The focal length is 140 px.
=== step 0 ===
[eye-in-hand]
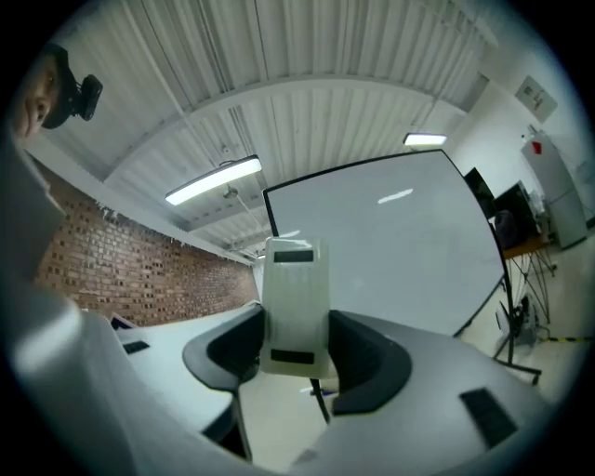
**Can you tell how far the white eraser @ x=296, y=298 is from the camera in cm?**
9.8

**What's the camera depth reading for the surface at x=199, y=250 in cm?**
262.3

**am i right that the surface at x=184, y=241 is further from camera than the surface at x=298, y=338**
Yes

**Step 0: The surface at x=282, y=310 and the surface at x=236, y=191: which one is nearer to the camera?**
surface at x=282, y=310

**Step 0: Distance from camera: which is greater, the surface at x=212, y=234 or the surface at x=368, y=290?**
surface at x=212, y=234

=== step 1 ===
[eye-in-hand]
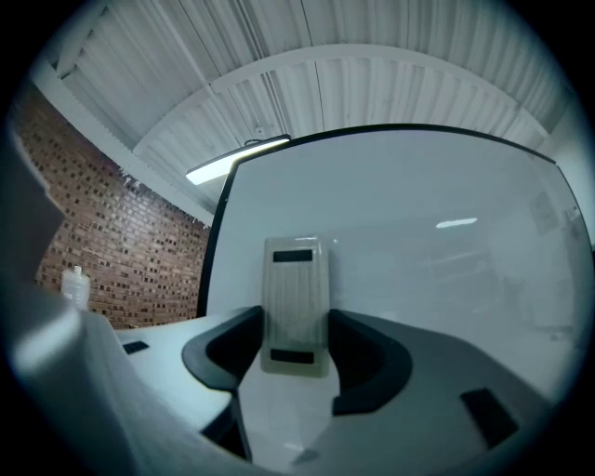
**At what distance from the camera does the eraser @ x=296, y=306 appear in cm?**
9.7

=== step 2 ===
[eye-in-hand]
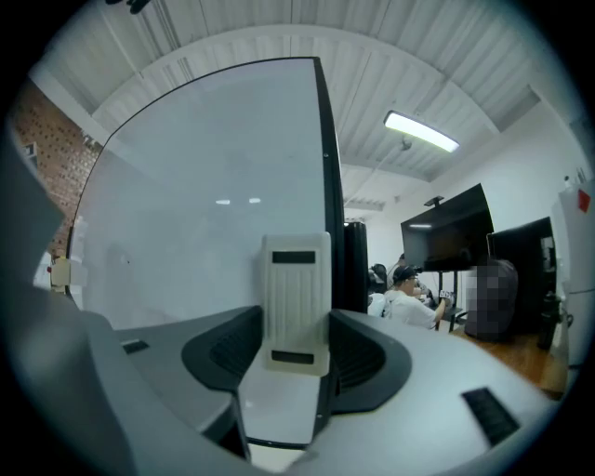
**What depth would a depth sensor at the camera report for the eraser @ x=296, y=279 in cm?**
9.9

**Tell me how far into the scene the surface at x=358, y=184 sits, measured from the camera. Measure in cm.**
281.0

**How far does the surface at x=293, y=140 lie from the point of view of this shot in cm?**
16.9

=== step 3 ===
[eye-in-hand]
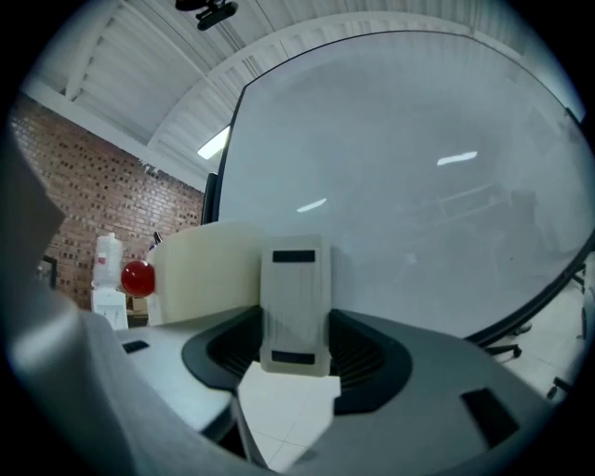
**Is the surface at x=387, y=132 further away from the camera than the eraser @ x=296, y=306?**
Yes

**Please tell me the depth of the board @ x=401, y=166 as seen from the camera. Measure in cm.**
10.5

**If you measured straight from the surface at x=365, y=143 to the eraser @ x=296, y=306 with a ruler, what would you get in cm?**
16.9

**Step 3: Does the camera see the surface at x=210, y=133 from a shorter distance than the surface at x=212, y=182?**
No

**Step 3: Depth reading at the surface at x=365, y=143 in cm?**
12.5

